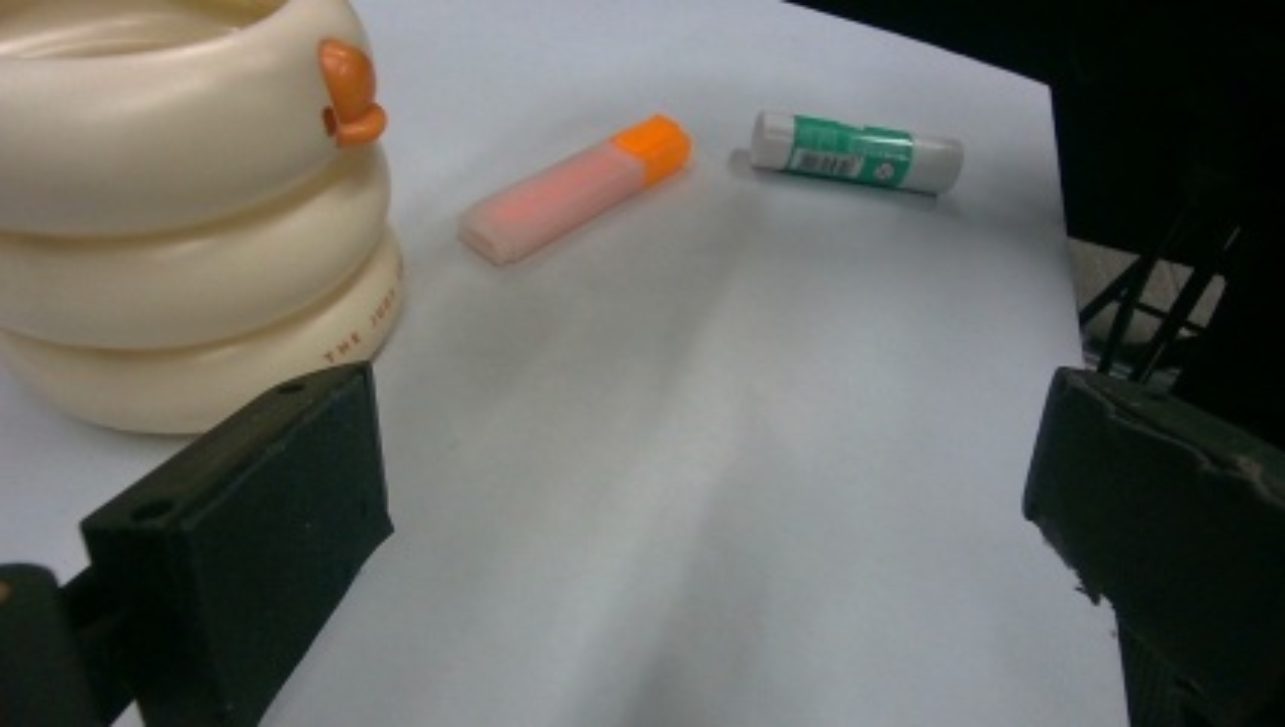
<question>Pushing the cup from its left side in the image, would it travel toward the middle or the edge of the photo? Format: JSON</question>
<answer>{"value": "the middle"}</answer>
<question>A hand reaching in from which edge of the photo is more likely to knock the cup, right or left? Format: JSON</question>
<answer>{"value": "left"}</answer>
